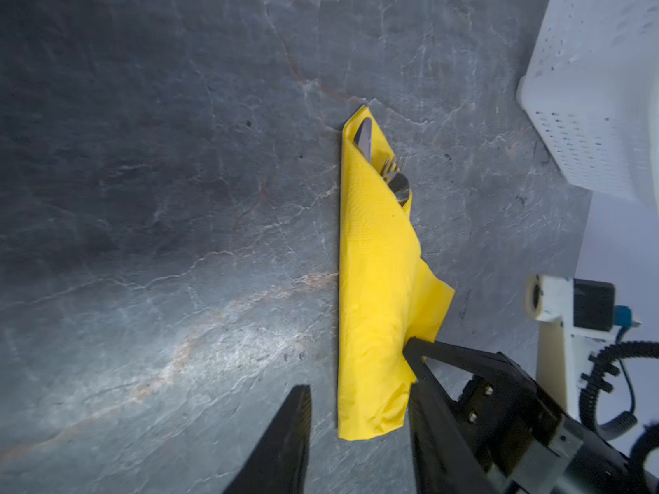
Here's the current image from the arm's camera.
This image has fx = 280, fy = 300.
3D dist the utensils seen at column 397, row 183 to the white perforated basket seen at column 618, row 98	16.8 cm
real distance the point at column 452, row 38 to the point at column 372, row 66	8.2 cm
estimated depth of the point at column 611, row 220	43.2 cm
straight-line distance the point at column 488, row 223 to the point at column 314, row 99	21.3 cm
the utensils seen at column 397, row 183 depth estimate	17.2 cm
